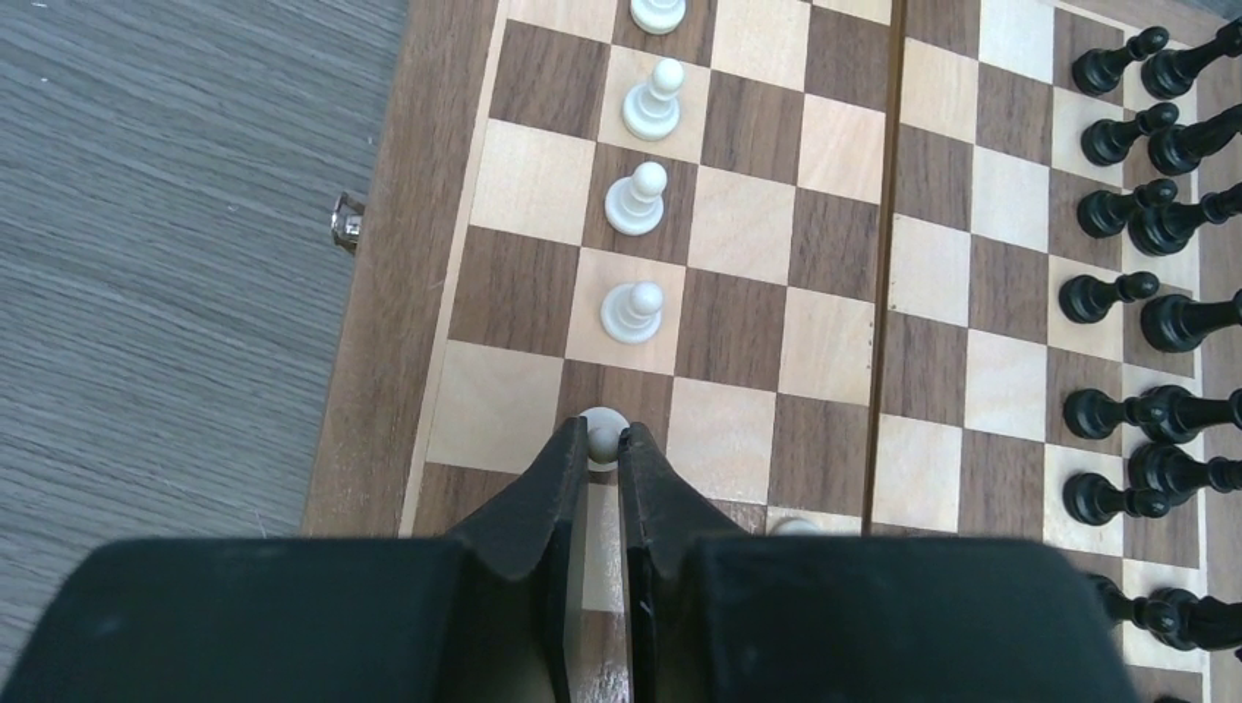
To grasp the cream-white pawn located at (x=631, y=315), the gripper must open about 1.6 cm.
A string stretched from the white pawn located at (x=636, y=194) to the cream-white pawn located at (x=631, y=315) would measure 3.0 cm.
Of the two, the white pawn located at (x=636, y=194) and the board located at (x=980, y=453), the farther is the board.
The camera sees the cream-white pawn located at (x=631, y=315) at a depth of 15.7 cm.
